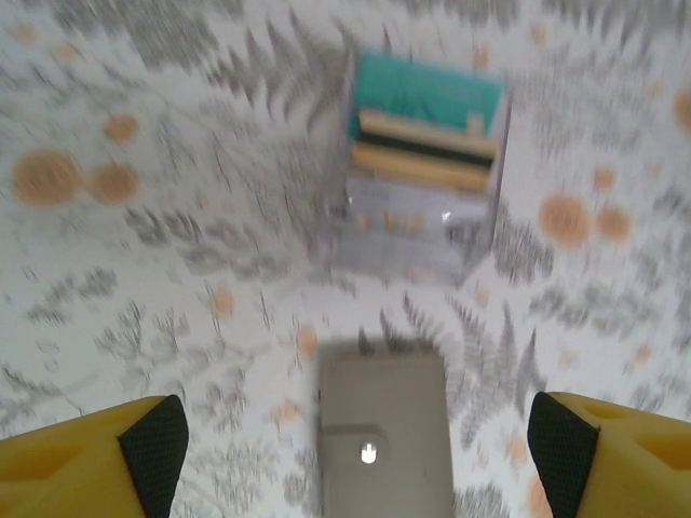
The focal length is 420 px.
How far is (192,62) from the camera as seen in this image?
0.967 feet

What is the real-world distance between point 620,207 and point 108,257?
1.213 feet

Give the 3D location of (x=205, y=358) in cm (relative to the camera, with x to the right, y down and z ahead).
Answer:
(-8.7, 6.0, 25.5)

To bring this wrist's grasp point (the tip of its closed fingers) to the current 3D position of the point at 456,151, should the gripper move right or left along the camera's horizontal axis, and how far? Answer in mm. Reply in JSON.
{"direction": "right", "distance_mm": 63}

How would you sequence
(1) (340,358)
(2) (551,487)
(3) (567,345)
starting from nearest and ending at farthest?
(2) (551,487) → (1) (340,358) → (3) (567,345)

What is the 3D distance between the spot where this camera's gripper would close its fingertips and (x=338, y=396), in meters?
0.176

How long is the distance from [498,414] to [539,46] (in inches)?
11.60

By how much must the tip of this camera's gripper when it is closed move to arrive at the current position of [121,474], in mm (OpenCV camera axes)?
(-40, 2, -23)

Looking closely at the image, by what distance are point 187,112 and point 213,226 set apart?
3.27 inches

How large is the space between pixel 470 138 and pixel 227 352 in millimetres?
196

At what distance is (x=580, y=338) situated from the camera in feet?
0.976

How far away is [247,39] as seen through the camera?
30.5cm

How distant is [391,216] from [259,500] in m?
0.185

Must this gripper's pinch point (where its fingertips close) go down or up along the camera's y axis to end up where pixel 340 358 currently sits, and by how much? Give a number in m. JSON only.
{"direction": "down", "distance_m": 0.029}

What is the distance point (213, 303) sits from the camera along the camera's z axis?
26.3 cm

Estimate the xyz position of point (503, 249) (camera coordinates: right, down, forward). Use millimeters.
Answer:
(111, -7, 302)

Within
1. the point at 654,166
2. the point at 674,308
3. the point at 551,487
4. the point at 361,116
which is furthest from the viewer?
the point at 654,166

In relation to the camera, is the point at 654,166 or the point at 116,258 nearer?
the point at 116,258

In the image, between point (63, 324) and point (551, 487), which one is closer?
point (551, 487)

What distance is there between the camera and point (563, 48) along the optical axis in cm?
35.0

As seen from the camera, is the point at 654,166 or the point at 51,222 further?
the point at 654,166

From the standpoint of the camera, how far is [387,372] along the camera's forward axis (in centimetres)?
26.9

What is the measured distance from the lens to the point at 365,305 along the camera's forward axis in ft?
0.911

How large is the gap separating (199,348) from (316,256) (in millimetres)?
93

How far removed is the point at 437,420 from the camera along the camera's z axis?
26.8 centimetres

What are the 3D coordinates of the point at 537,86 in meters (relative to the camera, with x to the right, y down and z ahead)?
(0.152, -0.140, 0.338)

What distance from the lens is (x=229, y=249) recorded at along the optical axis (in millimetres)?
271
